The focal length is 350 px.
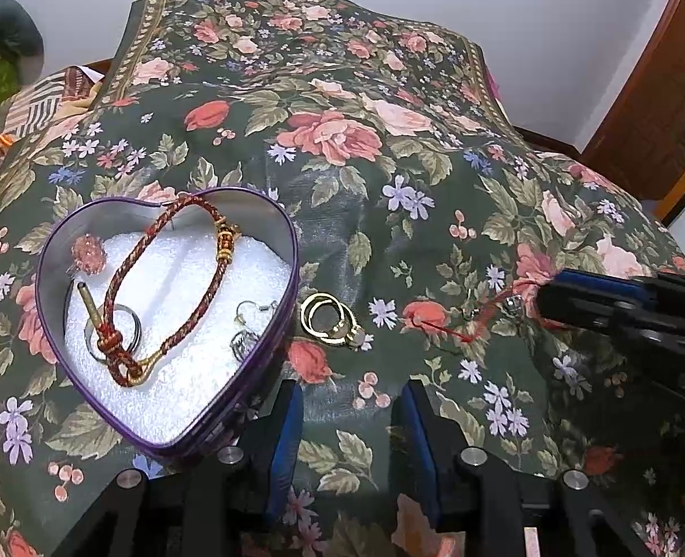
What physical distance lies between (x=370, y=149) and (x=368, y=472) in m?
0.162

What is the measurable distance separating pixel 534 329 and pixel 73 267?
0.738 feet

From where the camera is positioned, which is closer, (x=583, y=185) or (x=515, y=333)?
(x=515, y=333)

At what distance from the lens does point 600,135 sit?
1.580 m

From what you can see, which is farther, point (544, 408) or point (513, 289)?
point (513, 289)

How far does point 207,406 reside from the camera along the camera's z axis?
0.085 meters

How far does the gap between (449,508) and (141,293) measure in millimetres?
115

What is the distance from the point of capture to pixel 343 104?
0.218 m

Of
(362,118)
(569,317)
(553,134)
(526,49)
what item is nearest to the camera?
(569,317)

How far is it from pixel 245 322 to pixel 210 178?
0.321 ft

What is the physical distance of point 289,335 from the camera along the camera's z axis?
0.455ft

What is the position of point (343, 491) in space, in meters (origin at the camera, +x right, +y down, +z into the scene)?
(0.000, 0.073, 0.103)

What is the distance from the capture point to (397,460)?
11.3 cm

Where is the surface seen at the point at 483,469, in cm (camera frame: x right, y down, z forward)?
(3.2, 4.3, 6.5)

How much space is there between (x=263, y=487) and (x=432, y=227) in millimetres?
147

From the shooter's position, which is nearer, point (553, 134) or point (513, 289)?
point (513, 289)

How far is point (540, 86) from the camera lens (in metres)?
1.475

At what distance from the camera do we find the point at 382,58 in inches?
20.48

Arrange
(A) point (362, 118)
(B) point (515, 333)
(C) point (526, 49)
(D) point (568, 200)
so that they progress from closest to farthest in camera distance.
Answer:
(B) point (515, 333)
(A) point (362, 118)
(D) point (568, 200)
(C) point (526, 49)

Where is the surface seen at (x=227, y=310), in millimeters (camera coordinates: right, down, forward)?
(-37, 10, 108)

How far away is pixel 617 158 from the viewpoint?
4.821 feet

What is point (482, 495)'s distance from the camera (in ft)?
0.187

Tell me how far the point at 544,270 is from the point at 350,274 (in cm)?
13.3
